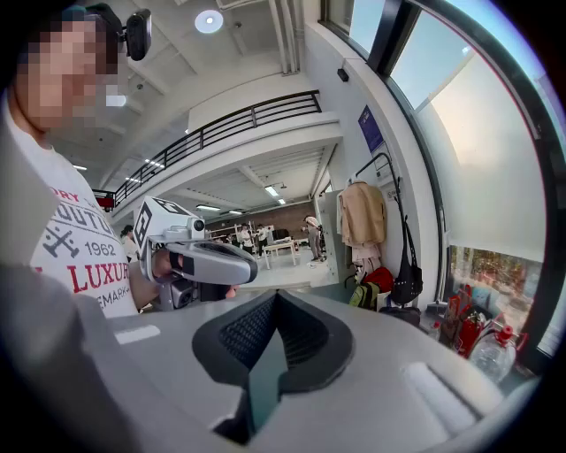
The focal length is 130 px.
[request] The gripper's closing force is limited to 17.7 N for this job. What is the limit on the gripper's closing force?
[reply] 17.7 N
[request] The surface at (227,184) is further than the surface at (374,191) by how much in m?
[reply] approximately 2.33 m
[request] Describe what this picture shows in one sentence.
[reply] A fisheye view from a gripper camera shows a person in a printed white T-shirt with a handheld device in a bright, high-ceilinged room with a railed upper level, large windows and clothes hanging by the wall.
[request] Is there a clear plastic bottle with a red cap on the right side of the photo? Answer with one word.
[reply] Yes
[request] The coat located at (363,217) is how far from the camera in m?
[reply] approximately 1.43 m
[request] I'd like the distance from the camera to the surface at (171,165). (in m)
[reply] approximately 2.66 m
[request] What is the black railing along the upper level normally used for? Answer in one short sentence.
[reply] It keeps people from falling off the edge.
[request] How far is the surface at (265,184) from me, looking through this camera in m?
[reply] approximately 4.29 m
